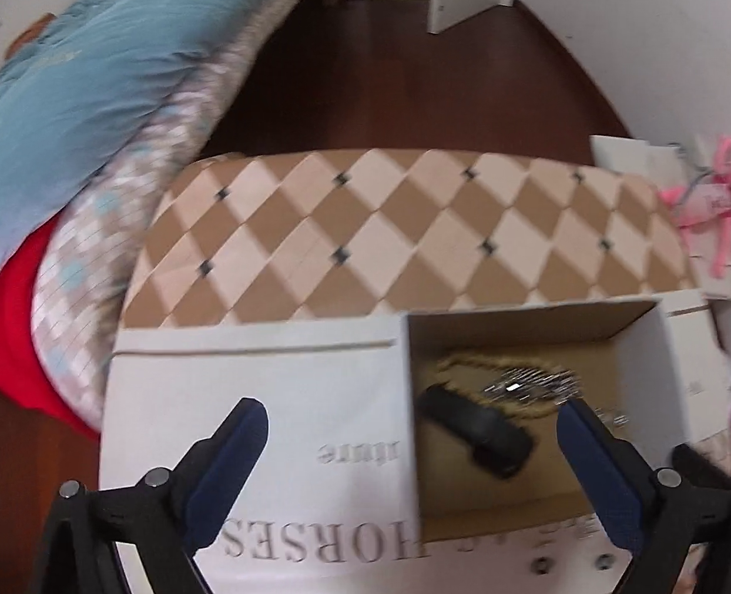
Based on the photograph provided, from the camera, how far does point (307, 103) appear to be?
1.097m

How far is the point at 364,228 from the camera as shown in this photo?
0.301 m

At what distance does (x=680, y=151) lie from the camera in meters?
0.609

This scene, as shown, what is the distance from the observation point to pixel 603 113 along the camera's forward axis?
3.266ft

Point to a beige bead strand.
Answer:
(466, 360)

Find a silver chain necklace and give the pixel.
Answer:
(530, 382)

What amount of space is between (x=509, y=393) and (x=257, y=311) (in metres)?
0.197

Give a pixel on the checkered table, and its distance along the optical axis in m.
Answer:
[407,232], 0.296 m

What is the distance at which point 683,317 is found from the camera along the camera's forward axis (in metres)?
0.242

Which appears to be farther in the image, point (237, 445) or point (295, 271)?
point (295, 271)

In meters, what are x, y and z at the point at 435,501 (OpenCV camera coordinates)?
(0.042, 0.134, 0.206)

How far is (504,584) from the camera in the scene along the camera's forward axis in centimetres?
17.4

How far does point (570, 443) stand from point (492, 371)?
0.148m

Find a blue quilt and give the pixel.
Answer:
[54, 86]

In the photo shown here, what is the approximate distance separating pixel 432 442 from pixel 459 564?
9.1 centimetres

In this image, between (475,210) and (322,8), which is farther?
(322,8)

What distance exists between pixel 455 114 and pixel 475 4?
3.402 ft

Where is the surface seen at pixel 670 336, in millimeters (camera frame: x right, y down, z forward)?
(193, 26, 169)

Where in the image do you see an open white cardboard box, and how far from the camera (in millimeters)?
(650,378), 186 millimeters

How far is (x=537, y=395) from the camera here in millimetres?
225

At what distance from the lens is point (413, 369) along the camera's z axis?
0.244 m

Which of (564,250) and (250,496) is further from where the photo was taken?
(564,250)
